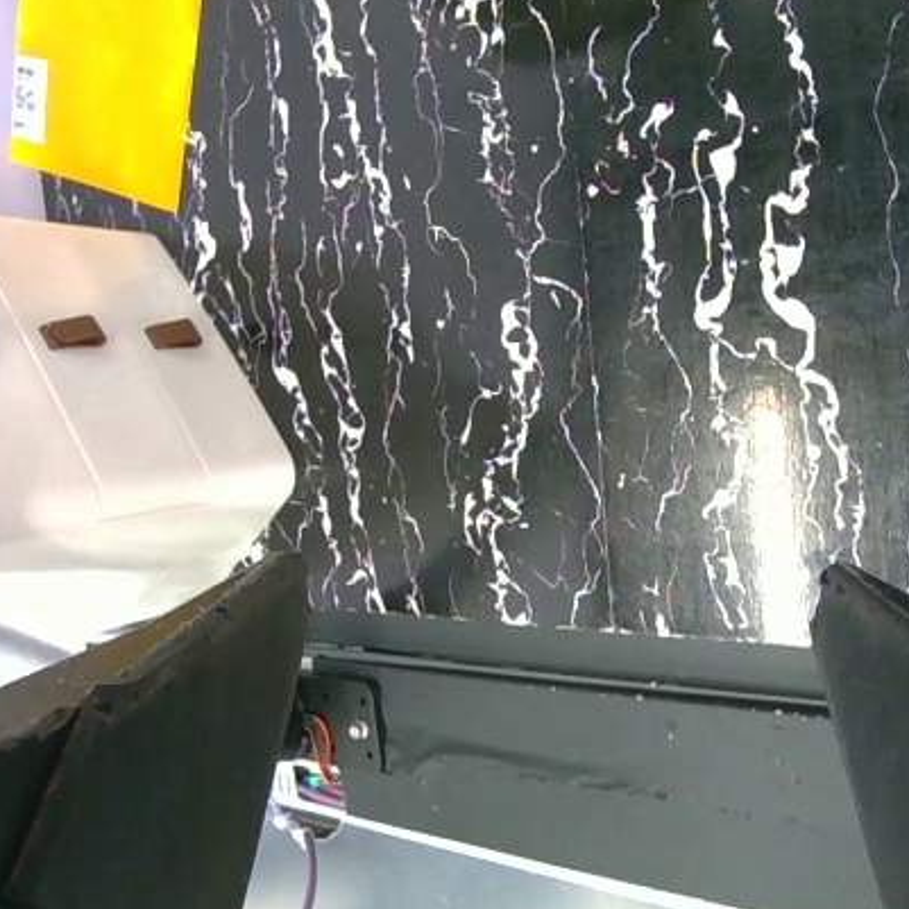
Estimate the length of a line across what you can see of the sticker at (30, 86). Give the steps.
Actual size ≈ 7.3 cm
Endpoints: (28, 141), (32, 57)
Size in pixels = √((32 − 28)² + (141 − 57)²) = 84 px
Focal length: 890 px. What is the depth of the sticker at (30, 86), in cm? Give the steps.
Depth = focal length × actual size ÷ size in pixels = 890 × 7.3 ÷ 84 = 77.3 cm
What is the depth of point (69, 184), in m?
0.802
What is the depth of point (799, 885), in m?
0.481
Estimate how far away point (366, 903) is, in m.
0.687
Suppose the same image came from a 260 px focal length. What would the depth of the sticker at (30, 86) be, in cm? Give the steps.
Depth = focal length × actual size ÷ size in pixels = 260 × 7.3 ÷ 84 = 22.6 cm
